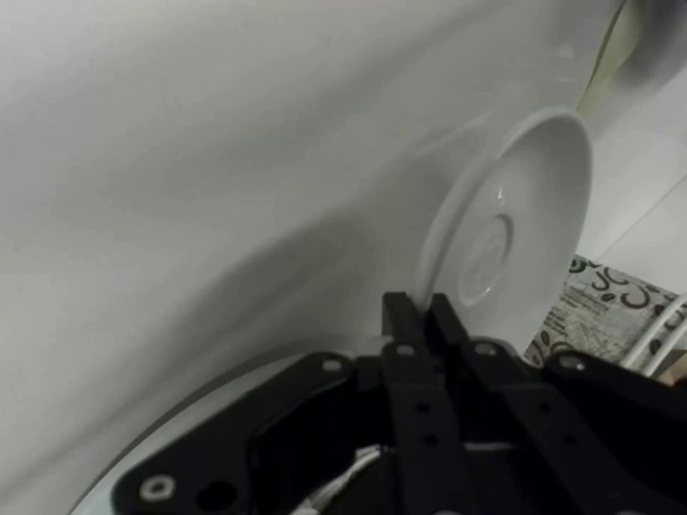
The spot at (542, 74) is farther from the camera than the spot at (516, 313) by 4.9 centimetres.
The Euclidean distance from the spot at (196, 216) to the spot at (300, 58) measures 6.7 centimetres.
In this image, the depth of the spot at (196, 216) is roughly 18.8 centimetres.
In this image, the depth of the spot at (300, 58) is roughly 18.4 centimetres.
In this image, the depth of the spot at (169, 159) is roughly 17.0 centimetres.
In this image, the depth of the spot at (137, 445) is roughly 22.8 centimetres.
In camera coordinates, the spot at (187, 33) has a depth of 15.5 centimetres.
